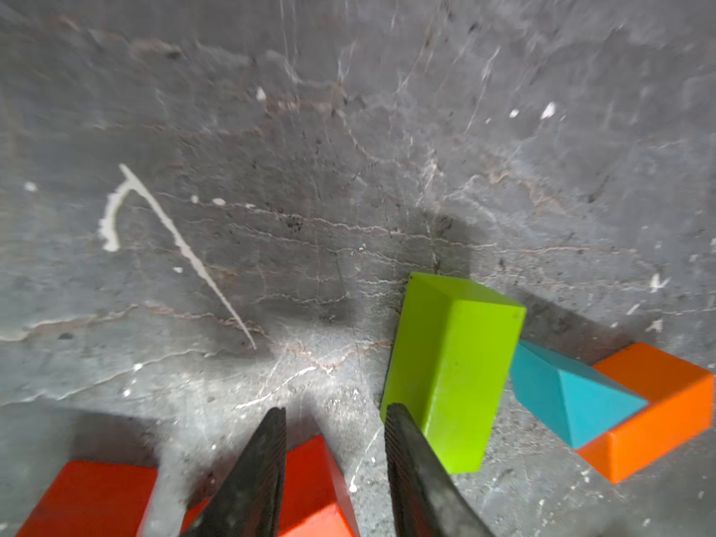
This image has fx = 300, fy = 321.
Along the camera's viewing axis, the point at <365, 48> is 97 millimeters out.
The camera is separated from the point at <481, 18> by 107 millimeters.
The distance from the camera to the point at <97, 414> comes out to 98 millimeters.
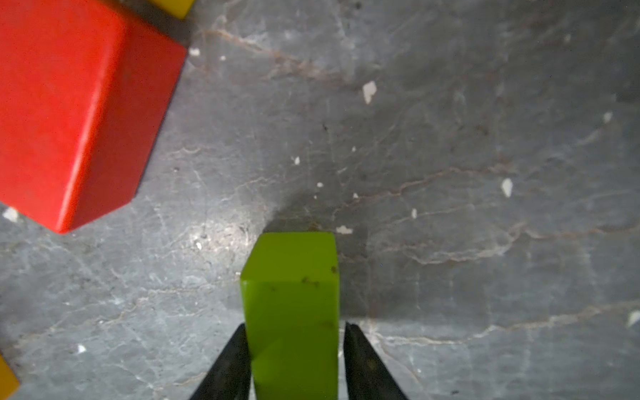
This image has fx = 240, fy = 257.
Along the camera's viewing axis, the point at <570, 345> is 112 millimeters out.
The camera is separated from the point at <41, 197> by 61 millimeters.
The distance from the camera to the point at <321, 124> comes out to 84 millimeters.
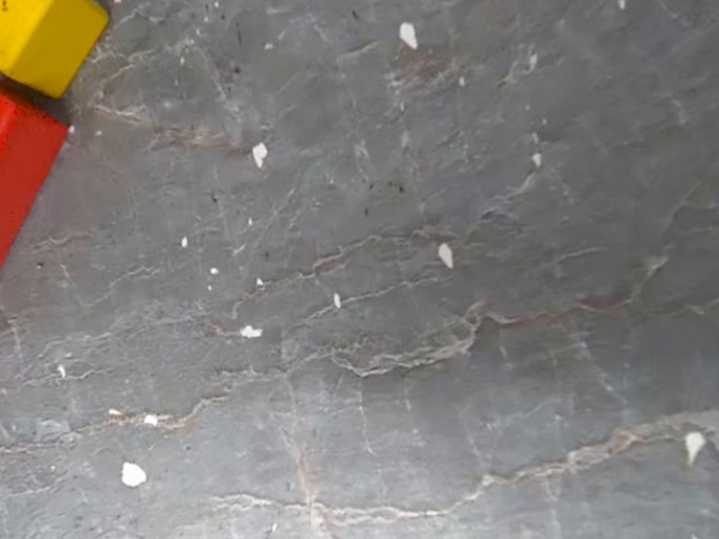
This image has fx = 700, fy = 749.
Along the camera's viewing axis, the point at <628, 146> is 192 millimeters out.
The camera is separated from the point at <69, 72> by 205 millimeters.
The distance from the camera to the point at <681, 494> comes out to 189 millimeters.
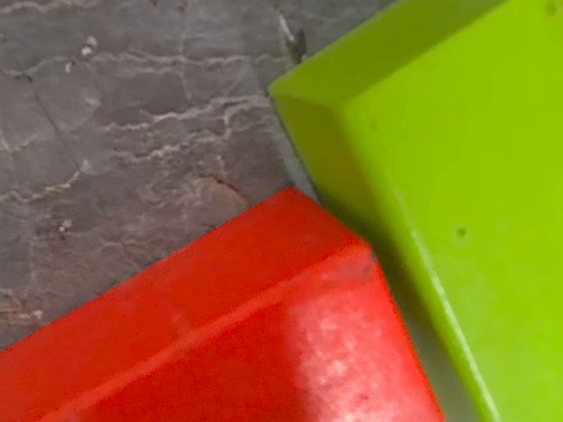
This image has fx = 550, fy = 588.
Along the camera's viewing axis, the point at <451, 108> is 68 millimeters out.
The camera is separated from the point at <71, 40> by 80 millimeters.
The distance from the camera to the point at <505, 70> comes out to 69 millimeters.
